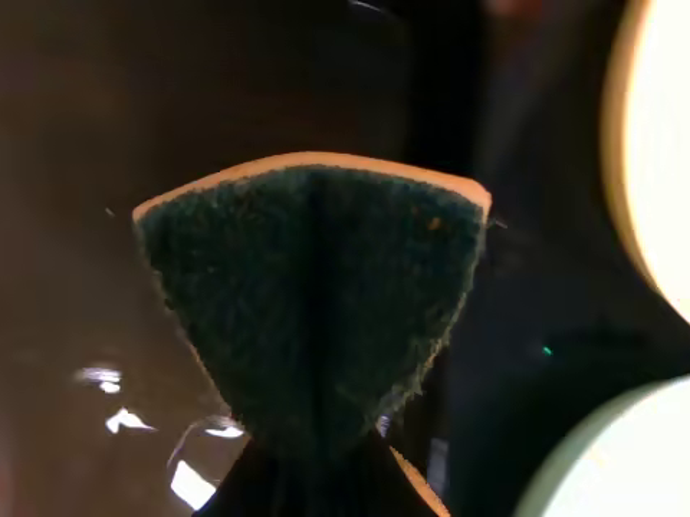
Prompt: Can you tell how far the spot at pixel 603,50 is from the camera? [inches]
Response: about 6.8 inches

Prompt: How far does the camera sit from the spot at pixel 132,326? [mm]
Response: about 140 millimetres

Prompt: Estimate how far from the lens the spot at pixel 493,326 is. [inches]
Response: about 6.7 inches

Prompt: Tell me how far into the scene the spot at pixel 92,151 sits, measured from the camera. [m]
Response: about 0.132 metres

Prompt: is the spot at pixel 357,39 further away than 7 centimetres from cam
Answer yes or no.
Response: yes

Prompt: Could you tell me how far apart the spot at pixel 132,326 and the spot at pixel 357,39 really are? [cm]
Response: about 11.5 centimetres

